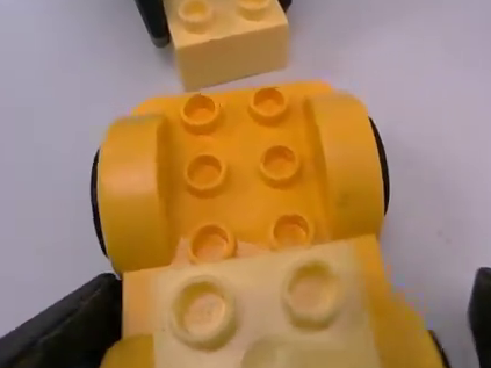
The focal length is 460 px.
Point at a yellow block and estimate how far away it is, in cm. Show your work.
Location: (228, 23)
Opposite edges: (170, 28), (280, 6)
Apparent size = √((280 - 170)² + (28 - 6)²) = 112 px
Real size ≈ 3.2 cm
Distance = focal length × real size / apparent size = 460 × 3.2 / 112 = 13.1 cm
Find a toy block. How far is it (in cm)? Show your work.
Location: (212, 177)
Opposite edges: (95, 190), (382, 154)
Apparent size = √((382 - 95)² + (190 - 154)²) = 289 px
Real size ≈ 5.7 cm
Distance = focal length × real size / apparent size = 460 × 5.7 / 289 = 9.1 cm
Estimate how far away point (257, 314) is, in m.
0.073
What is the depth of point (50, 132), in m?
0.130
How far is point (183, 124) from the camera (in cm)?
10.6
